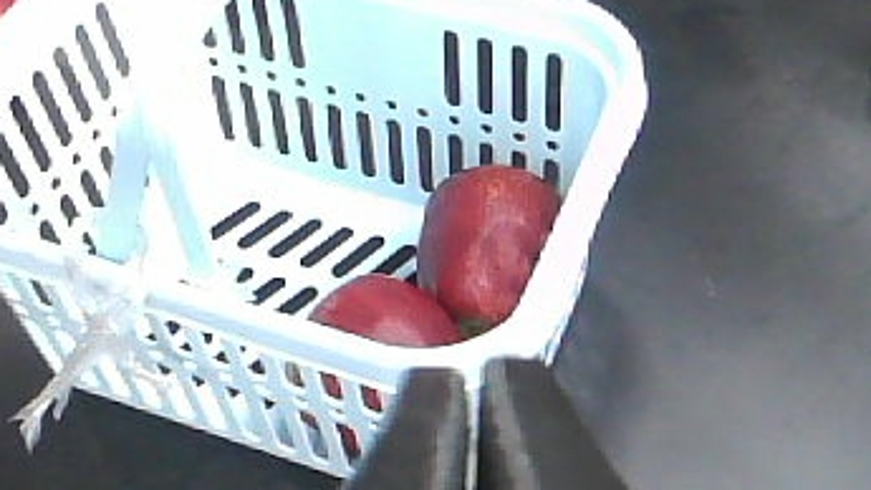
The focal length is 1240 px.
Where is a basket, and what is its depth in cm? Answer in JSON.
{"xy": [205, 125], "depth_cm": 65.1}
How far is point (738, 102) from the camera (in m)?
0.693
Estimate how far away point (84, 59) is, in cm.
56.8
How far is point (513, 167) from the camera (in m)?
0.575
